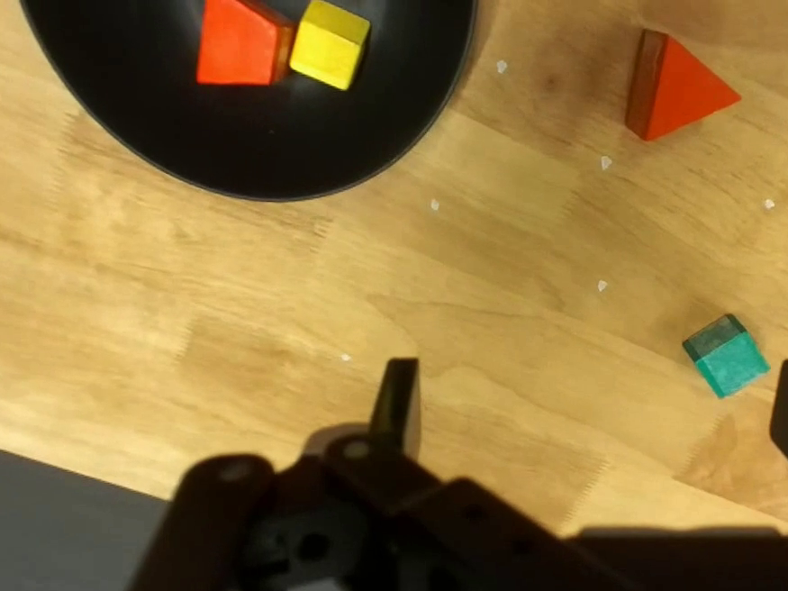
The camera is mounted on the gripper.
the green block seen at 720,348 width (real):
0.034 metres.
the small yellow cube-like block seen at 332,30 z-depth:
0.295 metres.
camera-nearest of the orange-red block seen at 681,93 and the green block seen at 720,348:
The orange-red block.
